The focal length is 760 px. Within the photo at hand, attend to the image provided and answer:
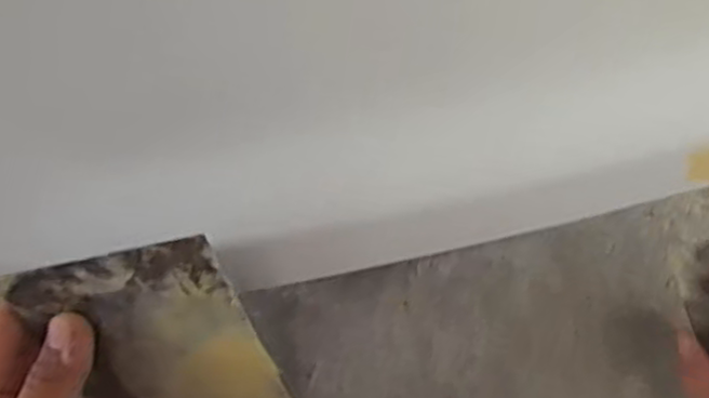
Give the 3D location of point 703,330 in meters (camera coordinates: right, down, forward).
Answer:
(0.219, 0.085, 0.452)

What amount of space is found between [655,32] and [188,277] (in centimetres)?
24.3

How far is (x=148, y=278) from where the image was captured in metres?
0.371

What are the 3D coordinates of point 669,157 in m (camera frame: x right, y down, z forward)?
(0.156, -0.019, 0.353)

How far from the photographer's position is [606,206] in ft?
1.204

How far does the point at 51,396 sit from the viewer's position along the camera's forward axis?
0.392 m

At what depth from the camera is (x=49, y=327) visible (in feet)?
1.295

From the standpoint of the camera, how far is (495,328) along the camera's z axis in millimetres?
1530

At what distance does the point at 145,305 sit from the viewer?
1.271ft

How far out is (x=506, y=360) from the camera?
151.7 centimetres

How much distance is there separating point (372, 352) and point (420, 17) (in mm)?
1291

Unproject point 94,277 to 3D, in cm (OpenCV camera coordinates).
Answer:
(-10.6, 3.2, 37.6)

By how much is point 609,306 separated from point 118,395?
1204 millimetres

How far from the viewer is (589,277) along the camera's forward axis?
4.862 ft

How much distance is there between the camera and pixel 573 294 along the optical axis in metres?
1.489
